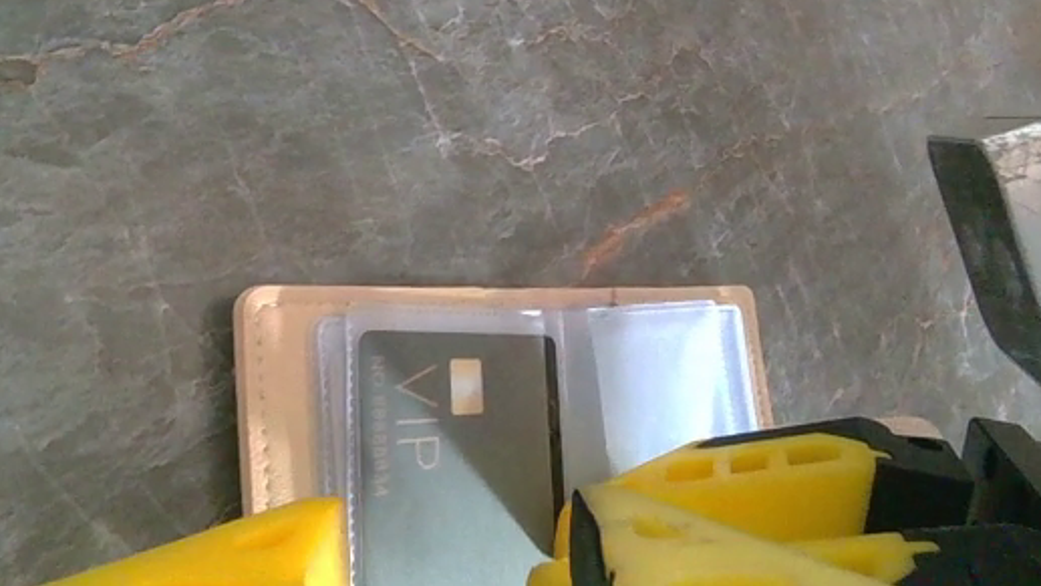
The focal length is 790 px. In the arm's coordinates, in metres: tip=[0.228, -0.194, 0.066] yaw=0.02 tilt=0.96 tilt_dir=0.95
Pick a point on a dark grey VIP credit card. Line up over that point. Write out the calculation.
Dark grey VIP credit card: at (460, 427)
Going straight down, the gripper lands at: (253, 509)
Offset right in the image ≈ 0.039 m
Offset up in the image ≈ 0.014 m
Image right, in the arm's axes = (cos(yaw), sin(yaw)) = (cos(0.02), sin(0.02)) = (1.000, 0.020)
Image up, in the arm's axes = (-sin(yaw), cos(yaw)) = (-0.020, 1.000)
Move = offset right * image right + offset up * image up = 0.039 * (1.000, 0.020) + 0.014 * (-0.020, 1.000) = (0.039, 0.015) m
New position = tip + move = (0.228, -0.194) + (0.039, 0.015) = (0.267, -0.179) m
Length of the move = sqrt(0.039^2 + 0.015^2) = 0.042 m
Already lined up (within 0.02 m)? 0.042 >= 0.02, so no
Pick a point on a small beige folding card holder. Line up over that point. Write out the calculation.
Small beige folding card holder: at (270, 397)
Going straight down, the gripper lands at: (253, 509)
Offset right in the image ≈ 0.001 m
Offset up in the image ≈ 0.018 m
Image right, in the arm's axes = (cos(yaw), sin(yaw)) = (cos(0.02), sin(0.02)) = (1.000, 0.020)
Image up, in the arm's axes = (-sin(yaw), cos(yaw)) = (-0.020, 1.000)
Move = offset right * image right + offset up * image up = 0.001 * (1.000, 0.020) + 0.018 * (-0.020, 1.000) = (0.001, 0.018) m
New position = tip + move = (0.228, -0.194) + (0.001, 0.018) = (0.229, -0.176) m
Length of the move = sqrt(0.001^2 + 0.018^2) = 0.018 m
Already lined up (within 0.02 m)? 0.018 < 0.02, so yes
